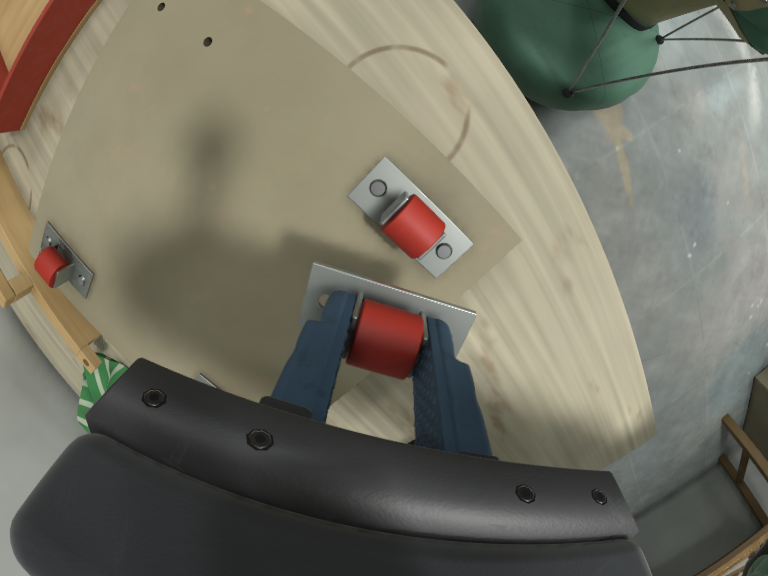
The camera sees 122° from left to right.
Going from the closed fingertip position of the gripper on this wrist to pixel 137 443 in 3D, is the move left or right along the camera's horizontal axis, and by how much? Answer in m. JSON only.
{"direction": "left", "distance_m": 0.039}

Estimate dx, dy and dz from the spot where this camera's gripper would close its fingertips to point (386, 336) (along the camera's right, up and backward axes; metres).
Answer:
(0.000, -0.002, 0.024)

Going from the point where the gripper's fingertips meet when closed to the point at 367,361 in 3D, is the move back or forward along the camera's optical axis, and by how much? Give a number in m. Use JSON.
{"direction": "back", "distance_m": 0.022}

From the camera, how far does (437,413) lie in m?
0.097

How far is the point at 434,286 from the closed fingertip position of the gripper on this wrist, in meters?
0.082

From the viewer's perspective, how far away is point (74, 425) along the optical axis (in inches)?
14.56

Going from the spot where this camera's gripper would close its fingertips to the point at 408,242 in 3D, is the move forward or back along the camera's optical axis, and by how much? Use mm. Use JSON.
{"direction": "forward", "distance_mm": 31}

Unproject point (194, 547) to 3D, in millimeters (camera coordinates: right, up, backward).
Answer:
(-24, -33, -33)

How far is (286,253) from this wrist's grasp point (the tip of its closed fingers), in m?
0.100

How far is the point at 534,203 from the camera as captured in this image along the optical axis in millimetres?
269

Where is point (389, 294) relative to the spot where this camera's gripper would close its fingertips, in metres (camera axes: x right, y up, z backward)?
(0.002, 0.013, 0.001)

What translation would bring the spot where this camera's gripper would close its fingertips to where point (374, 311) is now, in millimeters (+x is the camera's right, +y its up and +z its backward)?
(-4, 7, 20)

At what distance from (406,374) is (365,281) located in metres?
0.042

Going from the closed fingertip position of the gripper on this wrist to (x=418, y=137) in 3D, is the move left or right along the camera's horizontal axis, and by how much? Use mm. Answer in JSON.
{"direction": "right", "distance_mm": 19}

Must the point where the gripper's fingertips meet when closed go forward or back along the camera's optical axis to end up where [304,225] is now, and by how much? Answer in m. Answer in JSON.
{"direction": "forward", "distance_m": 0.061}

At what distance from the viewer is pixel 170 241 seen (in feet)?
0.723

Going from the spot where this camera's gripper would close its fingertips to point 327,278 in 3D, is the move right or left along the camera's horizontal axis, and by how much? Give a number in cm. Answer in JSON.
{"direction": "left", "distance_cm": 2.4}

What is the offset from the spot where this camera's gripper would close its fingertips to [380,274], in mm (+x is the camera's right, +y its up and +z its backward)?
(-3, 24, -72)

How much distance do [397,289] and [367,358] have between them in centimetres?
3.5

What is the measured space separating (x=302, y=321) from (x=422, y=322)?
2.21 inches
